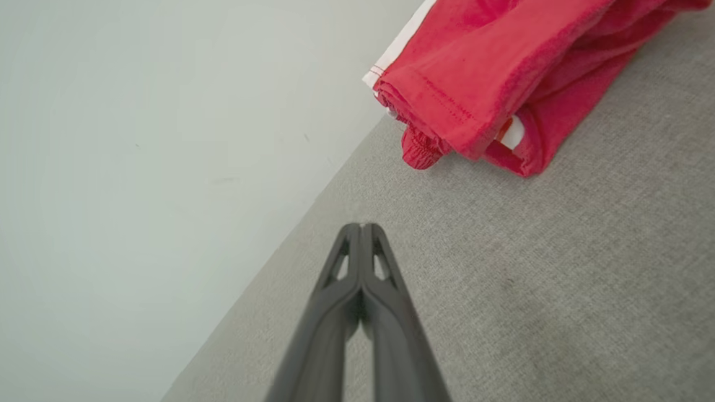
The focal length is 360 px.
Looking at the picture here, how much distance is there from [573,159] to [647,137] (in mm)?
32

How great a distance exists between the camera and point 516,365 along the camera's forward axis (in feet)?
0.489

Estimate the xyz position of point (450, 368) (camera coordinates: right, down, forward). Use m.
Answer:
(0.045, 0.081, 0.174)

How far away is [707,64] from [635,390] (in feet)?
0.461

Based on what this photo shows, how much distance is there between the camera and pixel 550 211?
16.9 centimetres

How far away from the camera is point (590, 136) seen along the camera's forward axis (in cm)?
17.2

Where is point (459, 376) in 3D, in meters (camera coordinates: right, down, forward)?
(0.047, 0.082, 0.168)

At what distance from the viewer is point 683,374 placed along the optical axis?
0.355 feet

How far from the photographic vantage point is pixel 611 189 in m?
0.153

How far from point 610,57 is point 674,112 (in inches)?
1.43

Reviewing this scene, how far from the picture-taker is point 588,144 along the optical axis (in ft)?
0.560

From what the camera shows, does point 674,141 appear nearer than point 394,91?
Yes

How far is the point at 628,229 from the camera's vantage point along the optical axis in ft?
0.459

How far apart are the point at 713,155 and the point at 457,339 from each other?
5.21 inches

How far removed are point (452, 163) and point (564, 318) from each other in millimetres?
130

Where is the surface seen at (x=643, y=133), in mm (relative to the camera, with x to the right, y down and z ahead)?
(129, -30, 153)

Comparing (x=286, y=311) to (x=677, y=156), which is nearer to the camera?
(x=677, y=156)

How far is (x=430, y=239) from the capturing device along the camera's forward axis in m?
0.229

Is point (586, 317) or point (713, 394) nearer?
point (713, 394)

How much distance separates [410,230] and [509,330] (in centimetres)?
10.4

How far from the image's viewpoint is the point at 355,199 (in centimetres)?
34.9

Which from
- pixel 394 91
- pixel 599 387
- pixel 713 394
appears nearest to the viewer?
pixel 713 394

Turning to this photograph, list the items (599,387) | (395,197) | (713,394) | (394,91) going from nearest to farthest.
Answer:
(713,394) → (599,387) → (394,91) → (395,197)
